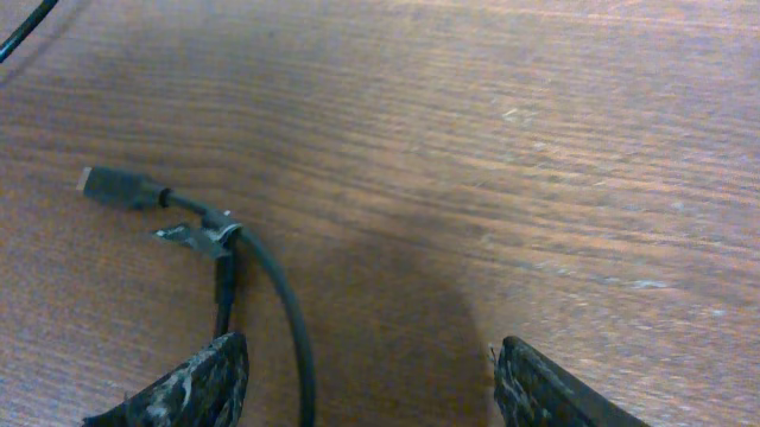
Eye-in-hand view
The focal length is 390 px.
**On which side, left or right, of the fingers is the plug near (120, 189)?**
left

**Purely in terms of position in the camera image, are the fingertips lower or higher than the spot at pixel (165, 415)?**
higher

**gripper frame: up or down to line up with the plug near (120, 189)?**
up

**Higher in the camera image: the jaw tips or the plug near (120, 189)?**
the plug near (120, 189)

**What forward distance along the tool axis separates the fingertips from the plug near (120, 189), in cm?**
5.7cm

